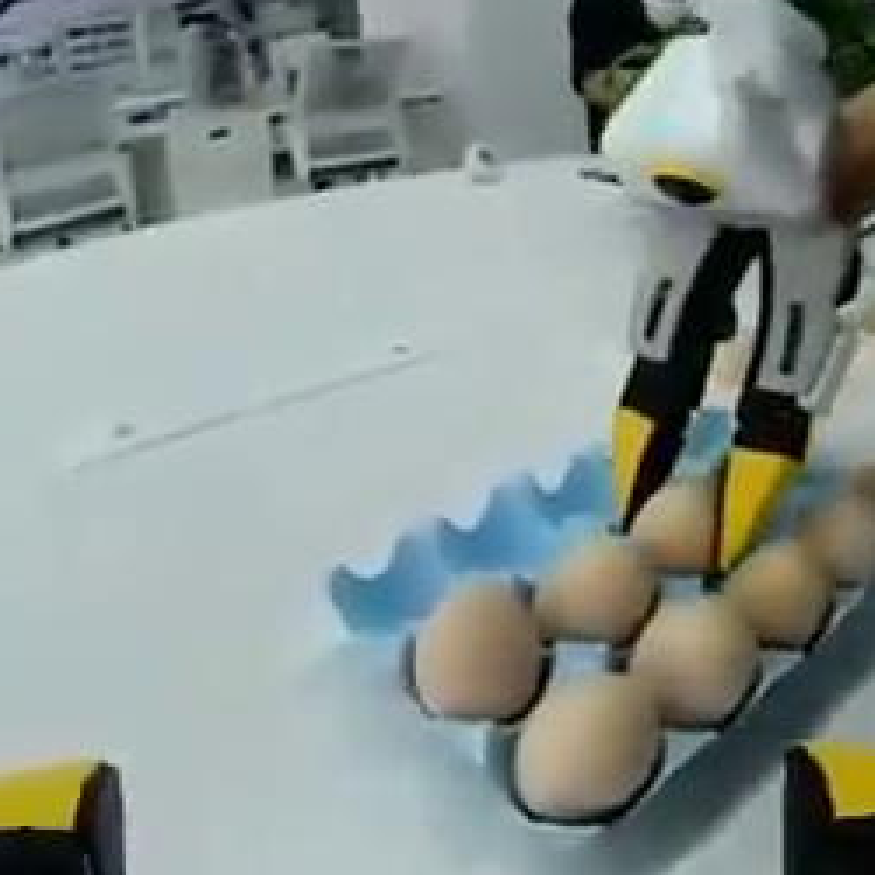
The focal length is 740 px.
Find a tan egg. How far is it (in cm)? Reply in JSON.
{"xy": [600, 596], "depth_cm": 24.3}
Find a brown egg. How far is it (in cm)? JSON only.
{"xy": [691, 659], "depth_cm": 21.0}
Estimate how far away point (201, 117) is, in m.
2.52
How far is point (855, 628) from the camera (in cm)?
27.8
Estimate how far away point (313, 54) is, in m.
2.57
